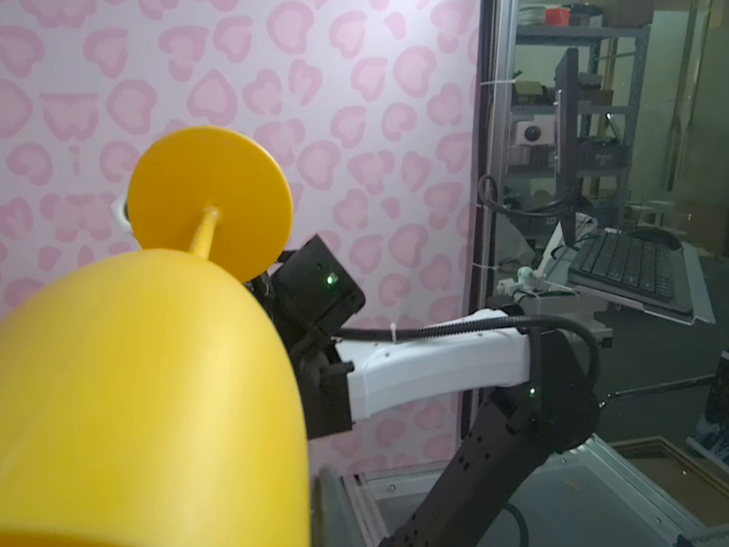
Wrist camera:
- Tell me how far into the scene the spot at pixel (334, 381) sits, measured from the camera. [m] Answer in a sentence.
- The depth is 0.405 meters.
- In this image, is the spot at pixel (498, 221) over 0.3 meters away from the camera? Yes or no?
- Yes.
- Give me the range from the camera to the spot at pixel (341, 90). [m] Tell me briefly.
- Around 0.689 meters.
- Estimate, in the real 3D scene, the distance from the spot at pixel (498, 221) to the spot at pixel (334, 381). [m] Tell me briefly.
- Roughly 0.484 meters in a straight line.
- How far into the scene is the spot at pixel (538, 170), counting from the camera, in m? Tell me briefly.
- Estimated at 0.759 meters.
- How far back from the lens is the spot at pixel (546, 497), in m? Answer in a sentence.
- The depth is 0.864 meters.
